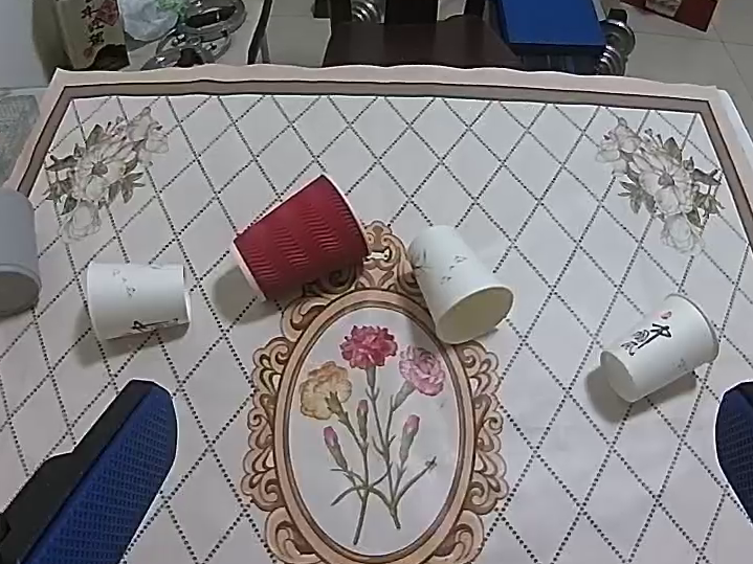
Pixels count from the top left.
> distance camera the white paper cup seen at [465, 300]
Measure in m. Format: JSON
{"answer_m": 0.526}
> Set the gripper width for the red cup seen at [308, 239]: how wide is it, in m? Format: JSON
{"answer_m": 0.073}
> Length of the white paper cup seen at [465, 300], in m? Format: JSON
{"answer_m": 0.102}
> Between the red cup seen at [308, 239] and the white paper cup seen at [465, 300], what's the distance, in m? Format: JSON
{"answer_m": 0.145}
> Width of the white paper cup seen at [465, 300] greater than 0.1 m? Format: JSON
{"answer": false}
> Could you tell me how long the red cup seen at [308, 239] is in the real world, in m? Format: JSON
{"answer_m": 0.106}
